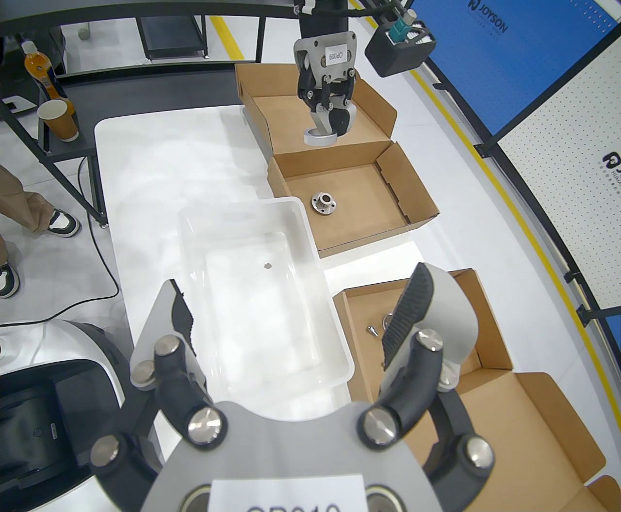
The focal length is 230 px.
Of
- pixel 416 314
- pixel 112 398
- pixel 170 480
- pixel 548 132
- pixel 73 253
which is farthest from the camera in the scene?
pixel 548 132

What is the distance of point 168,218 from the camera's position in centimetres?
41.9

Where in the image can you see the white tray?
(242, 206)

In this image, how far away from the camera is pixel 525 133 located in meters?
1.50

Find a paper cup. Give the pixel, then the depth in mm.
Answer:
[57, 119], 567 mm

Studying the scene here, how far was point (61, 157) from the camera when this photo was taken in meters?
0.63

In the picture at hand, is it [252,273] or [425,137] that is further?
[425,137]

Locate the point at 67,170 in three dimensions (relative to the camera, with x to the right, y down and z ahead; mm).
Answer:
(-1072, -386, 1016)

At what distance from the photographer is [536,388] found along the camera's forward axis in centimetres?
38.0

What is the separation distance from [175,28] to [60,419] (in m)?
1.96

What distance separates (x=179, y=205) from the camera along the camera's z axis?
431 mm

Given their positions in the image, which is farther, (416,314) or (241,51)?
(241,51)

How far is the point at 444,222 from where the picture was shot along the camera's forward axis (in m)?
1.44

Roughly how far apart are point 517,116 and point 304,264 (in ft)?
6.88

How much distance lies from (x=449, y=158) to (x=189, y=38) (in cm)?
189.1

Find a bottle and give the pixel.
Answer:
(42,67)

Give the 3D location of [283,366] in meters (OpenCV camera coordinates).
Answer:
(-0.032, 0.184, 0.384)

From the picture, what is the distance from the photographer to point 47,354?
0.52 meters

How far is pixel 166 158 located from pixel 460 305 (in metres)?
0.54

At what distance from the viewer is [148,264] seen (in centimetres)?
38.5
